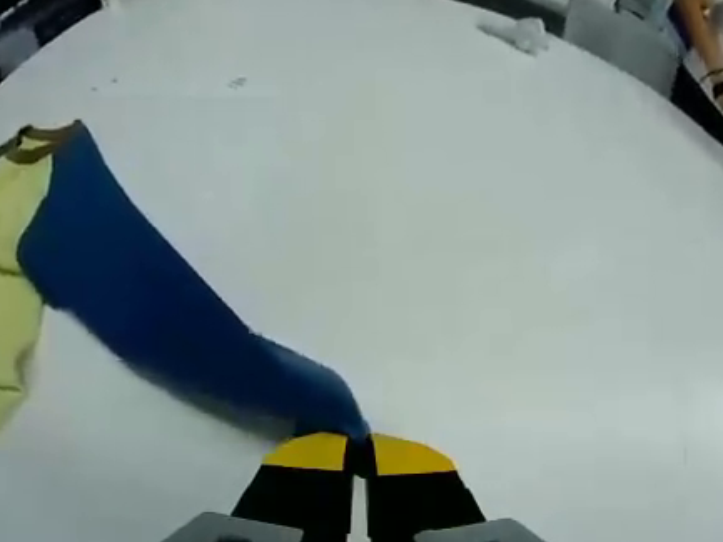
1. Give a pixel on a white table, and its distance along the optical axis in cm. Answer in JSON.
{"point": [498, 269], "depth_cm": 24.4}
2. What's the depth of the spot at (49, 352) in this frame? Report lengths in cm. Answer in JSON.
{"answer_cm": 16.8}
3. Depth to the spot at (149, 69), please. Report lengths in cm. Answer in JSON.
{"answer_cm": 35.3}
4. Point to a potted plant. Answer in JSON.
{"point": null}
